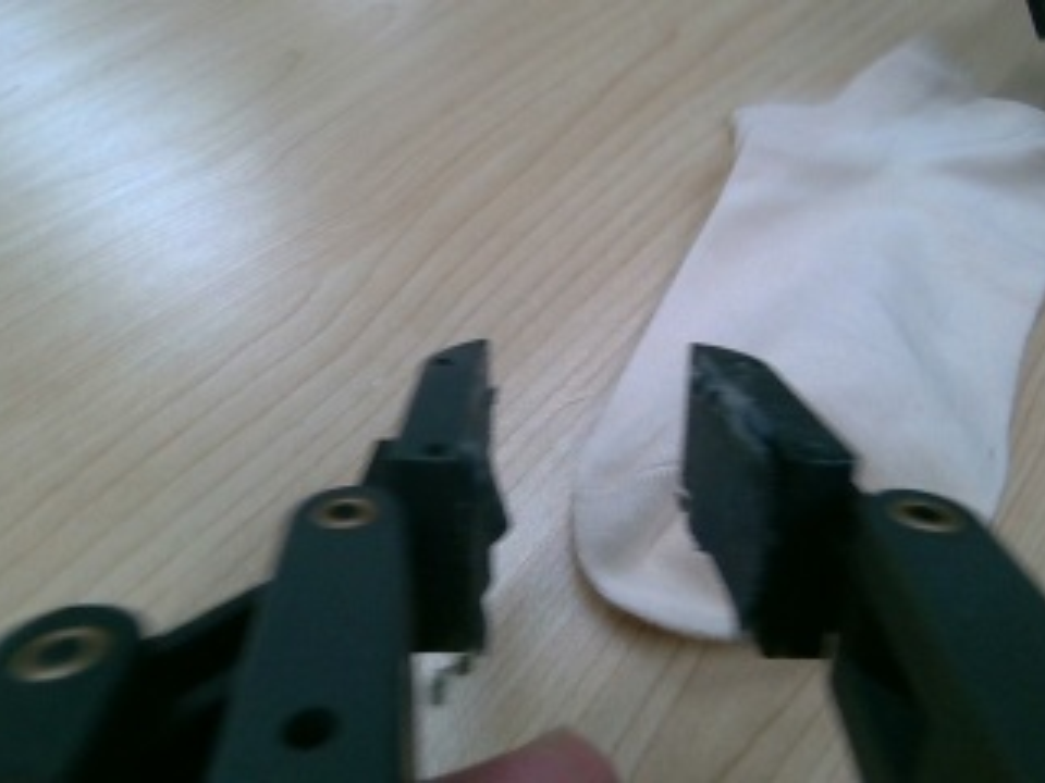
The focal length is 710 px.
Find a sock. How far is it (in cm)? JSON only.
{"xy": [909, 194], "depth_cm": 18.4}
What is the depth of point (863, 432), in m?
0.12
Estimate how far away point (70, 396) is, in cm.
16.2
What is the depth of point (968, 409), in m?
0.14
